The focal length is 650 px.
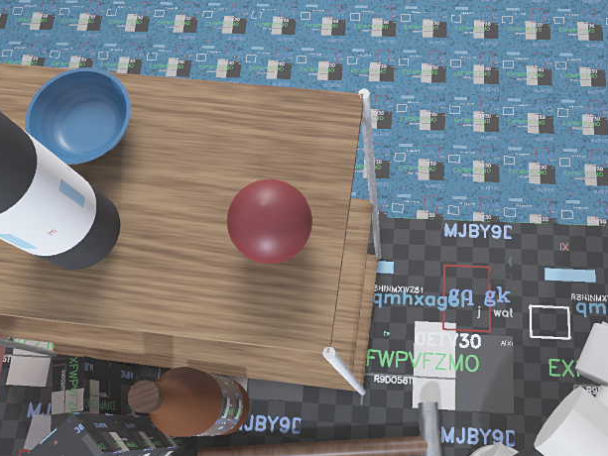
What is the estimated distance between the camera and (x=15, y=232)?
1.284 ft

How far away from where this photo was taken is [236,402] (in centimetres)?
83.7

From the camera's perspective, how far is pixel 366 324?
91.6cm

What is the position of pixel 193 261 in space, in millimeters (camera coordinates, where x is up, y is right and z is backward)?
(-23, -77, -466)

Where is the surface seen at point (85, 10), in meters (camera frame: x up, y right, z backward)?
(0.706, -0.703, -2.161)

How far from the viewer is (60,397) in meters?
0.790

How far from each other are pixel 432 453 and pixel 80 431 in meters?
0.436

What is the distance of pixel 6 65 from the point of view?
53.6cm

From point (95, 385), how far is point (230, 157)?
0.460 meters

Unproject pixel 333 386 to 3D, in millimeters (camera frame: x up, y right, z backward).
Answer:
(-219, 42, -897)

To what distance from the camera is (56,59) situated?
83.38 inches

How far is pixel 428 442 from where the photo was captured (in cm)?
84.0

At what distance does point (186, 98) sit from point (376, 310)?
513mm

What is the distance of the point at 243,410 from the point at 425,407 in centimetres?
24.4

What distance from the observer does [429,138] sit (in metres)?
1.873

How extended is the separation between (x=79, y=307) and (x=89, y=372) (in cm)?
37.6

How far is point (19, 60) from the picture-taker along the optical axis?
7.001ft
